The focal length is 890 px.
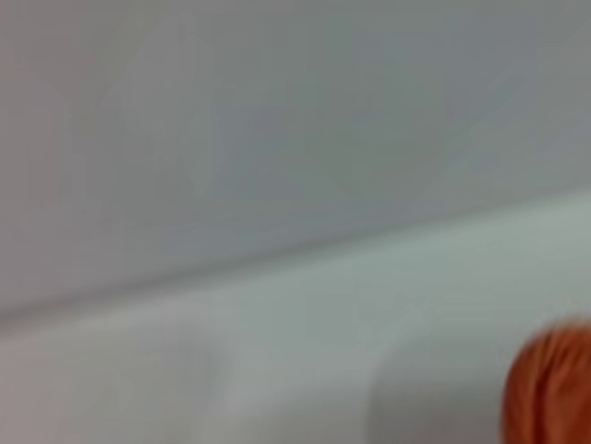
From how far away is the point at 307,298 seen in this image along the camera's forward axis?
422 millimetres

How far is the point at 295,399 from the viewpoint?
398 millimetres

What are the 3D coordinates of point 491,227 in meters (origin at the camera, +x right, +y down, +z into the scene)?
(0.101, 0.003, 0.455)

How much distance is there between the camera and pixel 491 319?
429 mm

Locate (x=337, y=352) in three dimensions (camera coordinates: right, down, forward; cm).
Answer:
(2.0, 6.0, 41.1)

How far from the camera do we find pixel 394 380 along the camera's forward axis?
1.338 feet

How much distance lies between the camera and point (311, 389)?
1.318 feet

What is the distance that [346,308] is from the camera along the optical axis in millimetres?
422

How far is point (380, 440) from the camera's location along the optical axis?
0.39 meters

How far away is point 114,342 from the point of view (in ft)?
1.31

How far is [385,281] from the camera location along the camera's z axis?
1.414 ft

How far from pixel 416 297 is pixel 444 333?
2.2cm

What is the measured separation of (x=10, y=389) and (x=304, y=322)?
12.8 centimetres

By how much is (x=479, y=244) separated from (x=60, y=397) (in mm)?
211

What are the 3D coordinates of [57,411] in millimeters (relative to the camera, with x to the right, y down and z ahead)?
(-98, 78, 382)
